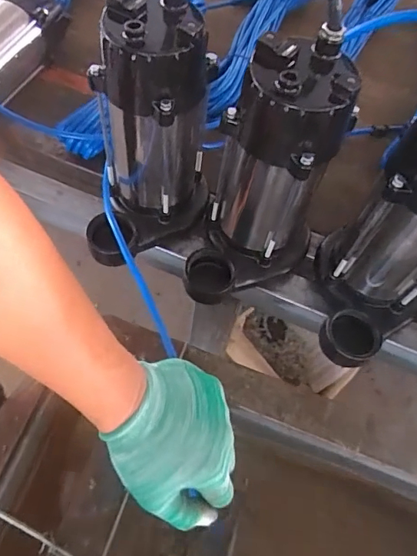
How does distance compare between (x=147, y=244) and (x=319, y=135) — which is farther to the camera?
(x=147, y=244)

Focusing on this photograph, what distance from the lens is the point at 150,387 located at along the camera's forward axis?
36.7cm

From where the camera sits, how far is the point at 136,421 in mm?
352

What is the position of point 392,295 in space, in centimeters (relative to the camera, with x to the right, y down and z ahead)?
(18.9, 1.8, 47.5)

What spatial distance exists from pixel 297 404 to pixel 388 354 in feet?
0.409

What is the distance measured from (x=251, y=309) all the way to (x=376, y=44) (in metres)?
0.687

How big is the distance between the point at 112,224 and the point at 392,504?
481 millimetres

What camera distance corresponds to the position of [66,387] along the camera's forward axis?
1.048 feet

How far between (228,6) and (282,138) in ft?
1.652

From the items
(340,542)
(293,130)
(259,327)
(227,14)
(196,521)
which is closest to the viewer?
(293,130)

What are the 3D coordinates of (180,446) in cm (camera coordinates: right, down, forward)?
(-2.2, 13.0, 35.5)

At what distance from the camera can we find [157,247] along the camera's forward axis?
0.521 metres

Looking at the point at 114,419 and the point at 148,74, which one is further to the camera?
the point at 148,74

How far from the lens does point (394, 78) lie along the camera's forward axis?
72.8 centimetres

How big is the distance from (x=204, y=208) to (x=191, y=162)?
0.073m

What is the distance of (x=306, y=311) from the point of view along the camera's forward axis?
51.0 centimetres

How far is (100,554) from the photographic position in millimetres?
389

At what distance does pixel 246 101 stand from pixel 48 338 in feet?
0.773

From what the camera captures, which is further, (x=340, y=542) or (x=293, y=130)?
(x=340, y=542)

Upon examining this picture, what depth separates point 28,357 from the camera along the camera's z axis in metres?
0.291

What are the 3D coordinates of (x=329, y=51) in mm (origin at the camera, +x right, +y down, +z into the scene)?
(93, -174, 341)

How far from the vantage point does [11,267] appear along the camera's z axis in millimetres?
246

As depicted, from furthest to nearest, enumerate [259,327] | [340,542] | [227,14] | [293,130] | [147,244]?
[259,327] → [227,14] → [340,542] → [147,244] → [293,130]
